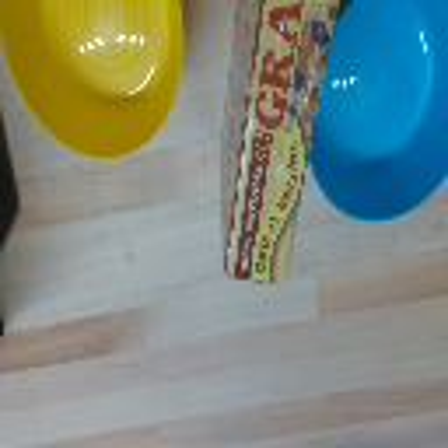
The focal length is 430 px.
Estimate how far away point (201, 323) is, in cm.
40.9
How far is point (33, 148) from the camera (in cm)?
34.5
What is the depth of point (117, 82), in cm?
32.6
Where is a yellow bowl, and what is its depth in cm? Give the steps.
Location: (96, 71)
Edges: (15, 78), (180, 78)
Apparent size = 180 - 15 = 165 px
Actual size ≈ 11.3 cm
Distance from the camera = focal length * actual size / apparent size = 430 * 11.3 / 165 = 29.4 cm
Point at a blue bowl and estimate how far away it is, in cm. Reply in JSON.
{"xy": [376, 106], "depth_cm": 33.7}
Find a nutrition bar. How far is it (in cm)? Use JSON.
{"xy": [271, 148], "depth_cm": 21.9}
